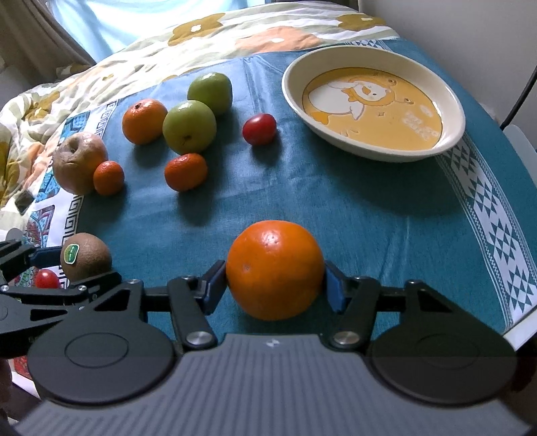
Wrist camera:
Would pushing the mandarin at x=185, y=171 toward the large orange at x=275, y=267 send it rightward in this image?
A: yes
B: no
Answer: A
Sorting items by how far they are from the camera, closest first, does the mandarin at x=185, y=171 come after the large orange at x=275, y=267?
A: yes
B: no
Answer: A
Which side of the mandarin at x=185, y=171 is the inner side, facing the large orange at x=275, y=267, in the image, left or right?
A: left
B: right
Answer: B
After turning the picture upside down, would the cherry tomato at x=260, y=129 end up nearer the top edge than the large orange at x=275, y=267?
A: yes
B: no
Answer: B
